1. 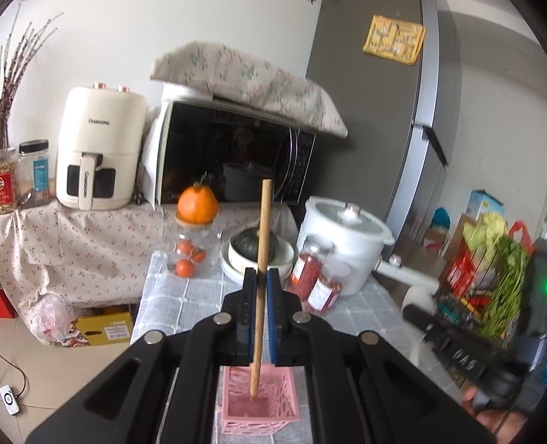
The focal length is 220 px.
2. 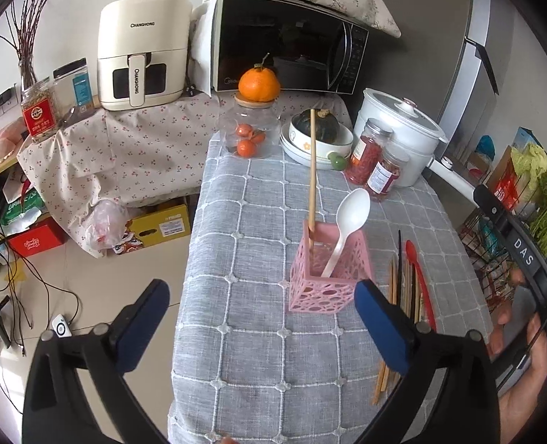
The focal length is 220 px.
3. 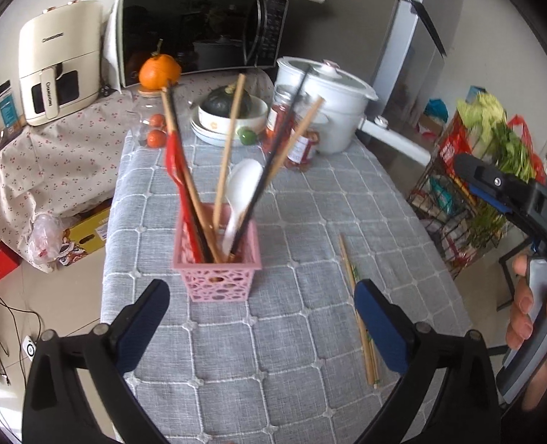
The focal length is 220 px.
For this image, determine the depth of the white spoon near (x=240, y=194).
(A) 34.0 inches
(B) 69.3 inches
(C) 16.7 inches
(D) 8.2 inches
(D)
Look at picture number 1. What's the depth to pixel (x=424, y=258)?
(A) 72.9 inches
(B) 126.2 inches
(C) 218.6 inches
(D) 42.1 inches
(A)
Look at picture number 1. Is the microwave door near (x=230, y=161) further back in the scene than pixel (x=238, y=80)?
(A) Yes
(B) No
(A)
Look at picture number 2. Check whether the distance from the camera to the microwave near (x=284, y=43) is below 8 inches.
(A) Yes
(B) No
(B)
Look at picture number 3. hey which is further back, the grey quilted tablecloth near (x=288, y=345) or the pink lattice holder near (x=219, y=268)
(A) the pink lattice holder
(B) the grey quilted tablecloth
(B)
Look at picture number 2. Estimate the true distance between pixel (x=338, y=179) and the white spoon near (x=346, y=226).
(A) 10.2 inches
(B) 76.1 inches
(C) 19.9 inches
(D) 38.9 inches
(A)
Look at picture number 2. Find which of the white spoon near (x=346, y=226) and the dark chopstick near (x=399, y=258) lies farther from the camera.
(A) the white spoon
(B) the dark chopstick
(B)
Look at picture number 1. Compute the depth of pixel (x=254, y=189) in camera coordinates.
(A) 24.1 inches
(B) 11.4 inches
(A)
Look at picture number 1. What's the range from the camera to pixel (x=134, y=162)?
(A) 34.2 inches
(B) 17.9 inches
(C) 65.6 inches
(B)
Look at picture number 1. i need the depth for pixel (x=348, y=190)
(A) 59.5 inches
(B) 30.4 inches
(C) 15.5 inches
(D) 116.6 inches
(B)
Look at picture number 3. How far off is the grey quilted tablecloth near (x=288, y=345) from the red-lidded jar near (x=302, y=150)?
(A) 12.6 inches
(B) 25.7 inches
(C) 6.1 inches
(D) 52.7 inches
(A)
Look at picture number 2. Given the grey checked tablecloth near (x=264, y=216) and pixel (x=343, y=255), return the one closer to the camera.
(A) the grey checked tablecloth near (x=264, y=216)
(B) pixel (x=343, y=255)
(B)
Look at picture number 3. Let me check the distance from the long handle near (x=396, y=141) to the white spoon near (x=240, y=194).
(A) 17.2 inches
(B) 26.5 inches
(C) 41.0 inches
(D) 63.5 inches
(A)
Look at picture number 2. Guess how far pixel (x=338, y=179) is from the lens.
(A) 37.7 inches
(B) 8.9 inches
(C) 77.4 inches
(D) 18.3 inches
(D)
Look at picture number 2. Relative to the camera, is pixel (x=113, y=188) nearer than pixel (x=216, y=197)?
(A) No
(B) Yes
(A)
